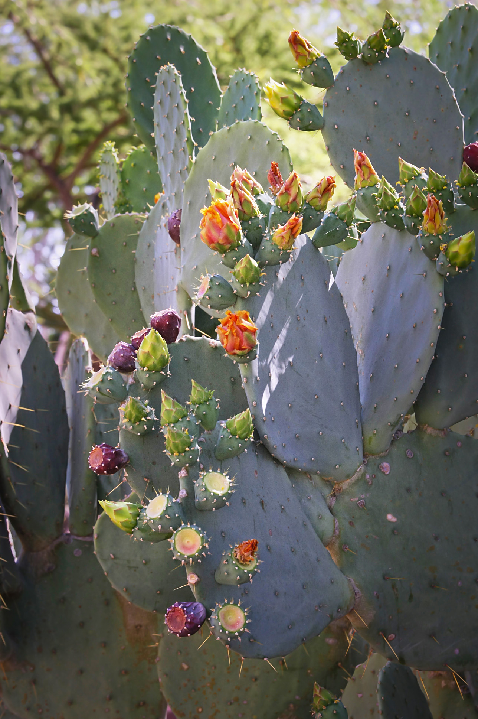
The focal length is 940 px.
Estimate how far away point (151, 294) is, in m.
1.375
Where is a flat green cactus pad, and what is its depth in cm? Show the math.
Position in the image: (389, 325)
Edges: (383, 451), (392, 228)
Apparent size = √((392 - 383)² + (451 - 228)²) = 223 px
True size ≈ 25.5 cm
Distance from the camera = focal length · true size / apparent size = 940 · 25.5 / 223 = 107.5 cm
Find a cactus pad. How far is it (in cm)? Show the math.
Position in the image: (392, 116)
Edges: (323, 109), (461, 123)
Apparent size = √((461 - 323)² + (123 - 109)²) = 139 px
True size ≈ 18.2 cm
Distance from the camera = focal length · true size / apparent size = 940 · 18.2 / 139 = 123.1 cm
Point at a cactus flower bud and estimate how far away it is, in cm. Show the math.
Position in the image: (221, 225)
Edges: (218, 200), (223, 252)
Apparent size = √((223 - 218)² + (252 - 200)²) = 52 px
True size ≈ 5.2 cm
Distance from the camera = focal length · true size / apparent size = 940 · 5.2 / 52 = 94.0 cm
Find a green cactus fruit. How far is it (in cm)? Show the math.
Position in the image: (159, 519)
Edges: (138, 539), (178, 502)
Apparent size = √((178 - 138)² + (539 - 502)²) = 54 px
True size ≈ 5.2 cm
Distance from the camera = focal length · true size / apparent size = 940 · 5.2 / 54 = 90.5 cm
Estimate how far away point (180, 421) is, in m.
0.922
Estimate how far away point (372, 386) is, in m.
1.087
